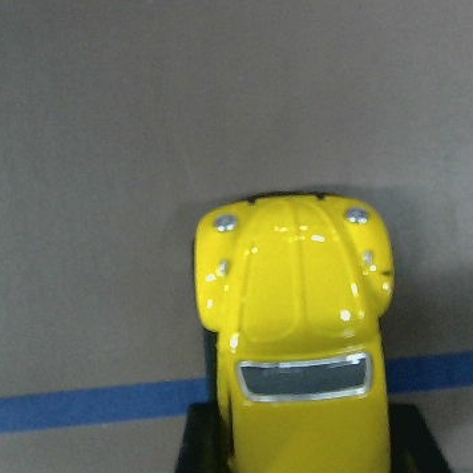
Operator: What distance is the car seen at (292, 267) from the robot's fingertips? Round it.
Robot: 2 inches
